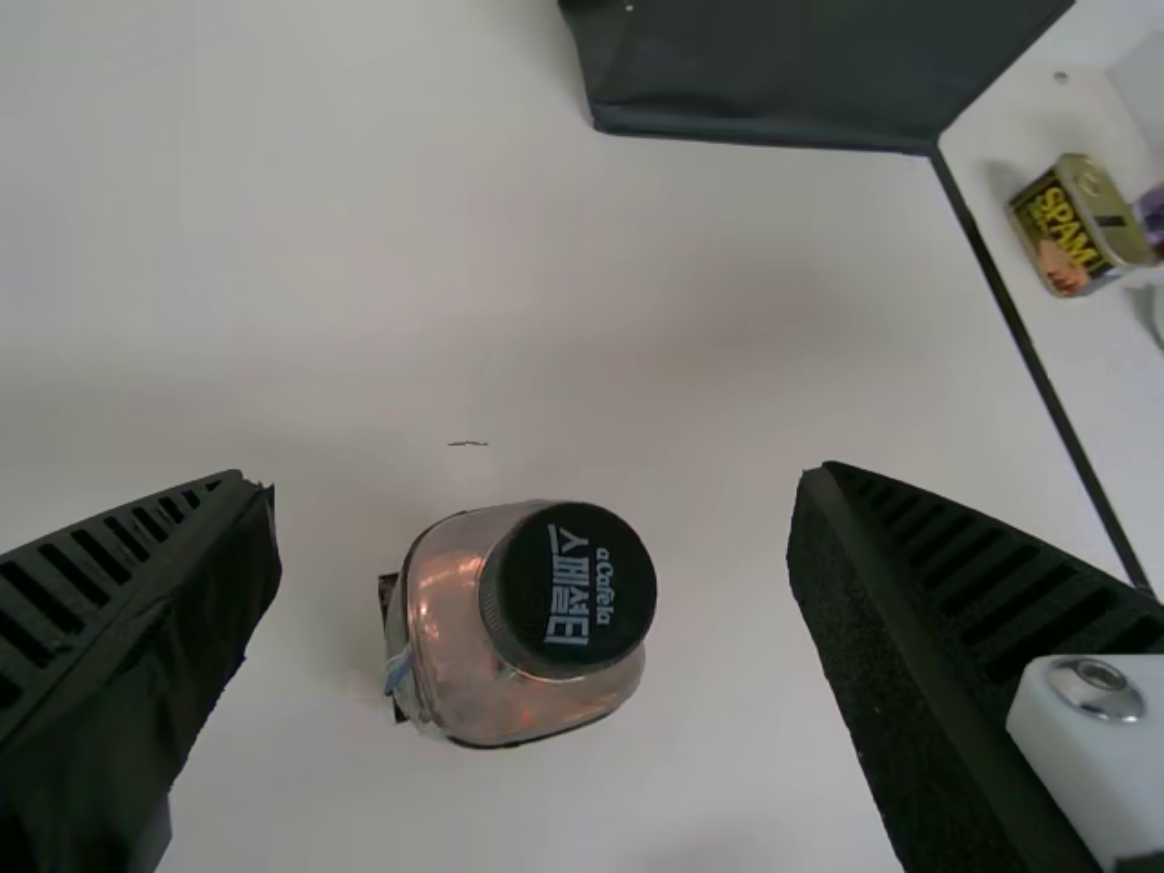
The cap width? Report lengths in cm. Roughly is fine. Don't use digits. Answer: Four centimetres.
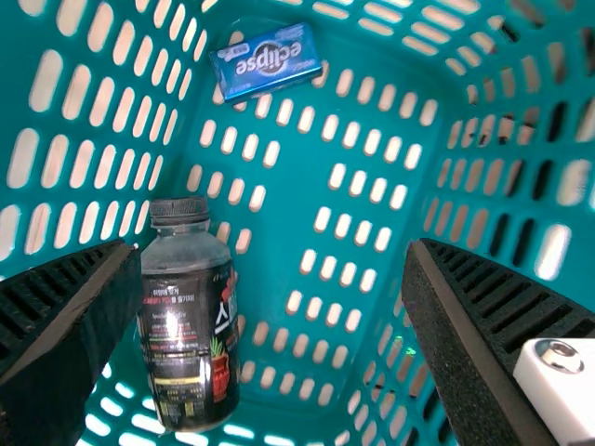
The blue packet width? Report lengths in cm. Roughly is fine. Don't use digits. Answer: Four centimetres.
